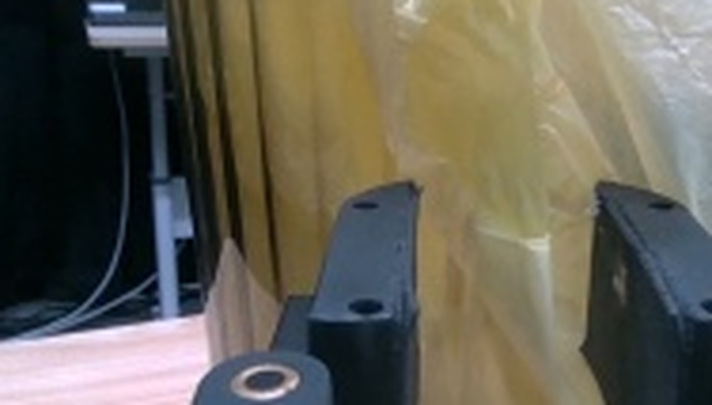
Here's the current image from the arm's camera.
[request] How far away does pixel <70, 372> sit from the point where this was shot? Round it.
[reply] Looks like 51 cm.
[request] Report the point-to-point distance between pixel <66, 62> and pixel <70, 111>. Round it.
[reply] Just about 12 cm.
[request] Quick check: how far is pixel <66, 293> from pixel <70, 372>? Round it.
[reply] Estimated: 172 cm.
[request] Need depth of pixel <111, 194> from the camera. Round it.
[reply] 209 cm, roughly.
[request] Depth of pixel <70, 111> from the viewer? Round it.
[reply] Roughly 202 cm.
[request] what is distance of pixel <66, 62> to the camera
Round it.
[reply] Maybe 199 cm.
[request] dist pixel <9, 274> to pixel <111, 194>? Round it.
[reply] About 31 cm.
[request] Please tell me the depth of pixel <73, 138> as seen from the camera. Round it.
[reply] It's roughly 203 cm from the lens.
